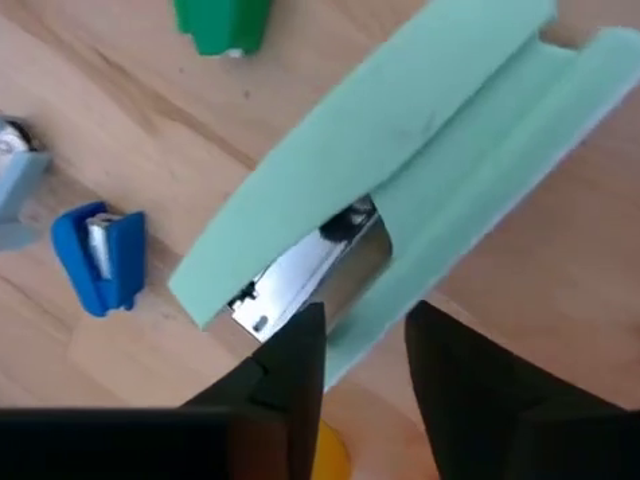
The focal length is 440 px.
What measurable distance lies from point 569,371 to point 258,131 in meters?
0.120

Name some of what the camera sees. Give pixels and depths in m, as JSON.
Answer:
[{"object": "blue staple remover", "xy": [100, 258], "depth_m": 0.153}, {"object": "mint-green stapler", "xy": [414, 166], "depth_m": 0.094}]

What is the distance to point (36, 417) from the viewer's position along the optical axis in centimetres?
3.5

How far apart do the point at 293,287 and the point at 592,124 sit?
0.078 meters

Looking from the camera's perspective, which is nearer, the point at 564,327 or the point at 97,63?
the point at 564,327

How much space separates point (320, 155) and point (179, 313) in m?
0.110

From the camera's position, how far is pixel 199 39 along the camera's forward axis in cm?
11.6

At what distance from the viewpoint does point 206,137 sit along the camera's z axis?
0.143 metres

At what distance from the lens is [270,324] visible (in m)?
0.127

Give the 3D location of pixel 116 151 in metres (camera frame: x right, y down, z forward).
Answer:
(-0.075, -0.032, 0.159)

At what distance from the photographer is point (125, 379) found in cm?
21.2

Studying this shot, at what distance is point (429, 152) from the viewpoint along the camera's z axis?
3.65 inches

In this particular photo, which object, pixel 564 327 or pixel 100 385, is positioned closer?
pixel 564 327

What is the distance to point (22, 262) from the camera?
0.671ft

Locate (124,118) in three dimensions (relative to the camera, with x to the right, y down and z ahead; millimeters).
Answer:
(-69, -42, 152)

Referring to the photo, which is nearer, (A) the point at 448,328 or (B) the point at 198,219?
(A) the point at 448,328

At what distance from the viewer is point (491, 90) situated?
8.6 centimetres

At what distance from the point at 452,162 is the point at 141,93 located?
108 mm
